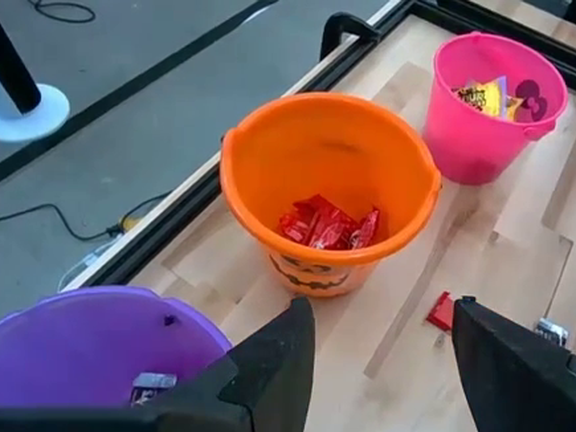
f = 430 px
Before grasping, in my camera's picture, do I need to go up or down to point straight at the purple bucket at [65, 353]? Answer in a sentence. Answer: Move down in the image.
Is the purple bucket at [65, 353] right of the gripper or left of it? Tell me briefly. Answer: left
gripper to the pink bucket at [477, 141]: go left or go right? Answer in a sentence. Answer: Pretty sure it's right.
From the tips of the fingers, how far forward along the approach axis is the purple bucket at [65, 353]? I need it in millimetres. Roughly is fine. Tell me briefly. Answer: About 140 millimetres.
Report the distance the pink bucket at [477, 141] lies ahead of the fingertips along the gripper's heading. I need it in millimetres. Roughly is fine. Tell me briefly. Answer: 361 millimetres ahead.
